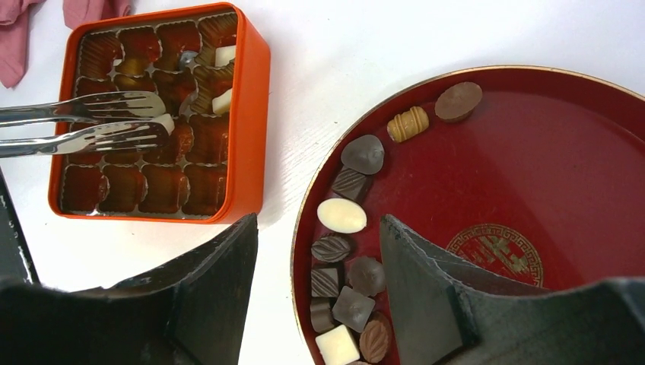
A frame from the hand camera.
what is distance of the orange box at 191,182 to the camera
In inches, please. 11.0 inches.
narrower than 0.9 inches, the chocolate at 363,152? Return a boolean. False
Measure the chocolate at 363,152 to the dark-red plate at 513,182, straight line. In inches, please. 4.6 inches.
